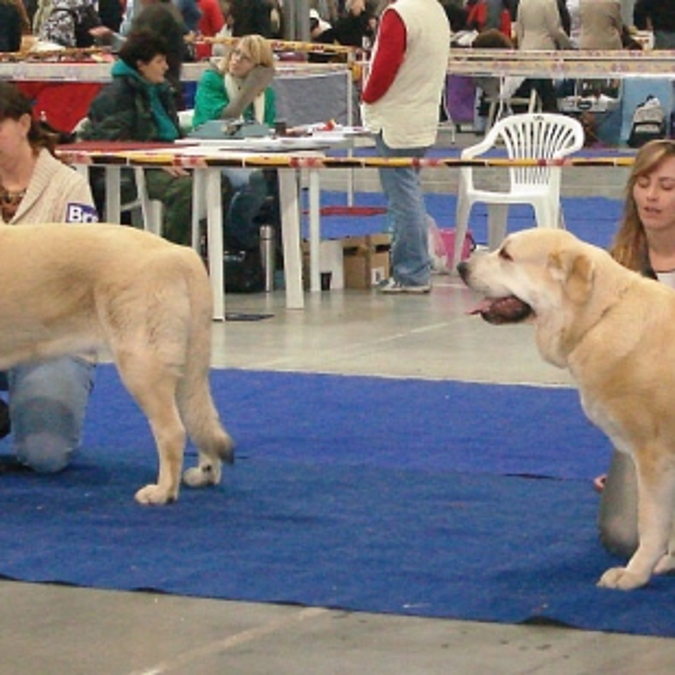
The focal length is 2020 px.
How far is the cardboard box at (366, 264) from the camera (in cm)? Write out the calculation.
Edges: (366, 235), (366, 290)
Actual span ≈ 28.7 cm
Span in pixels = 290 - 235 = 55 px
Depth = focal length * actual span / span in pixels = 2020 * 28.7 / 55 = 1054.1 cm
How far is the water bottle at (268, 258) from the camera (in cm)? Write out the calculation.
Edges: (267, 224), (266, 292)
Actual span ≈ 35.3 cm
Span in pixels = sqrt((267 - 266)^2 + (292 - 224)^2) = 68 px
Depth = focal length * actual span / span in pixels = 2020 * 35.3 / 68 = 1048.6 cm
